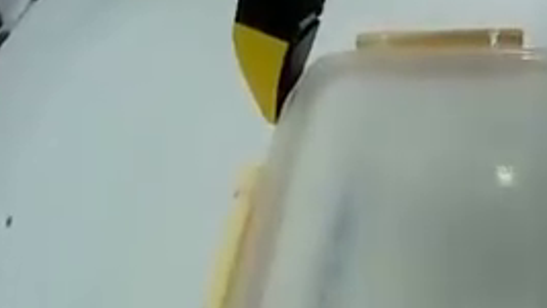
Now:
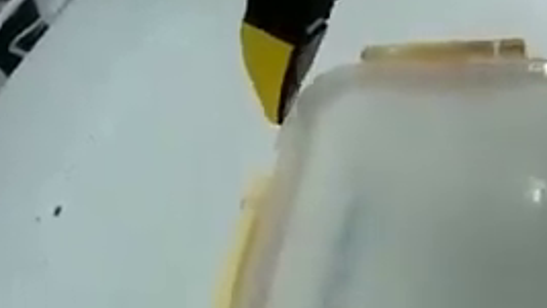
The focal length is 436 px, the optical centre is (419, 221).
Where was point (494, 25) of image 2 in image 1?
[397, 12]
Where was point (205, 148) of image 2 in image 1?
[140, 150]
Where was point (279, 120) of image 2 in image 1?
moved
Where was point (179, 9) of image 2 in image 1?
[125, 15]
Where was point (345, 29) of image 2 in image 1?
hidden
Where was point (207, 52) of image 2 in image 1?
[146, 58]
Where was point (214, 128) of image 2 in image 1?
[147, 131]
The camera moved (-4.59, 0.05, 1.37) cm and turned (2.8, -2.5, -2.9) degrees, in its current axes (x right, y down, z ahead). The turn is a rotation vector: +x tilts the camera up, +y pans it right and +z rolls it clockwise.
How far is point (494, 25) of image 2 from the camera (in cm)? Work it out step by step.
In image 1: (397, 12)
Lens distortion: too large to triangulate
Estimated depth ≈ 26.5 cm
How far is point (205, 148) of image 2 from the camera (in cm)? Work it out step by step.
In image 1: (140, 150)
Lens distortion: too large to triangulate
Estimated depth ≈ 26.4 cm
